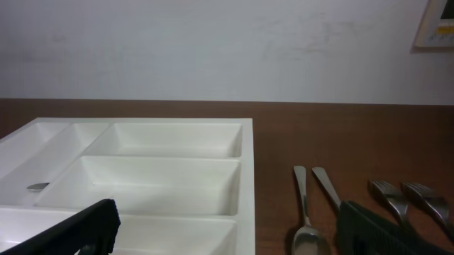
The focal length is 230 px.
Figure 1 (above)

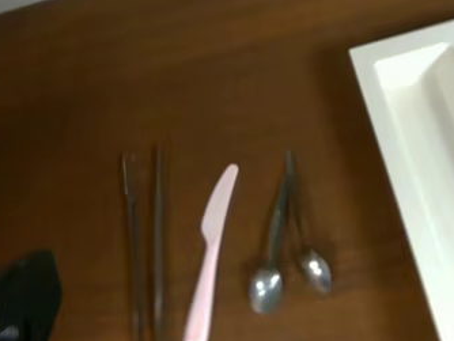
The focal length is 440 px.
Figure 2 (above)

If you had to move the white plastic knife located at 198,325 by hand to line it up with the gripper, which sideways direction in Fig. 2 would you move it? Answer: right
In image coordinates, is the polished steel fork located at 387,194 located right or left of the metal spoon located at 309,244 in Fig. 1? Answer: right
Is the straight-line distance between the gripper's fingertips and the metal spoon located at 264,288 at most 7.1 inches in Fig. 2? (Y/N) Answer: N.
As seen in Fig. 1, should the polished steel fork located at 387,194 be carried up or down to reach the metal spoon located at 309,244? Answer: down
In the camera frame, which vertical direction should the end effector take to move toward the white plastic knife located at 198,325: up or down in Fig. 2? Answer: down
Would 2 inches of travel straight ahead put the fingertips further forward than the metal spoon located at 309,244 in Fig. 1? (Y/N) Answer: N.
